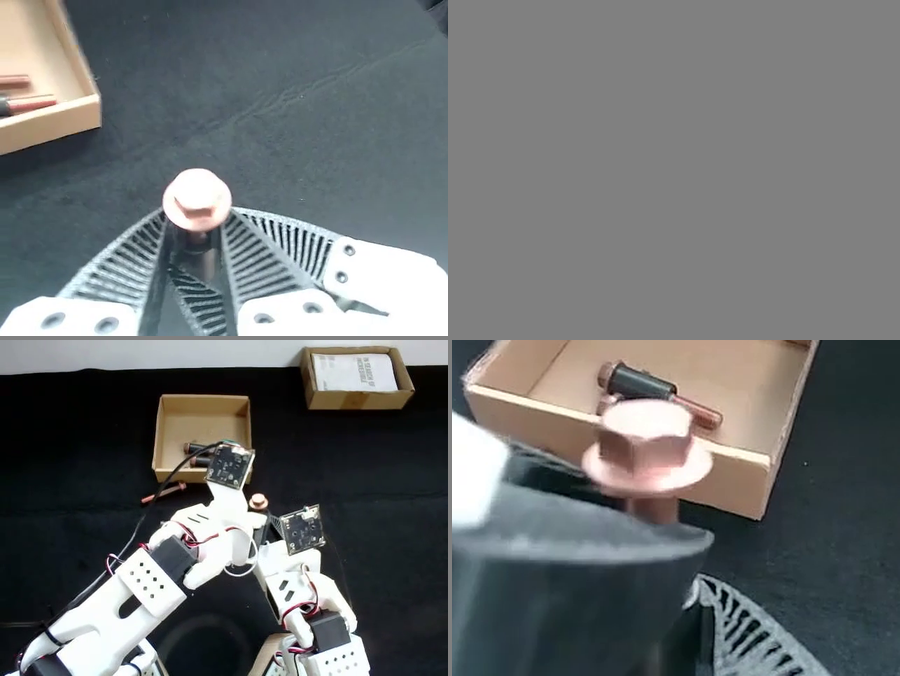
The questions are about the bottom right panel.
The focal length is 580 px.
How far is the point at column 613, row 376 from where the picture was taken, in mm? 331 mm
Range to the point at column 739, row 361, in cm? 36.2 cm
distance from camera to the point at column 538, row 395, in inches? 13.3 in
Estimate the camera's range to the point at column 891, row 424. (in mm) 338 mm
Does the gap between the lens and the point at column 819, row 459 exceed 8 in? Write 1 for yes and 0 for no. 1
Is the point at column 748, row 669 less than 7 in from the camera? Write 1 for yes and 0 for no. 1
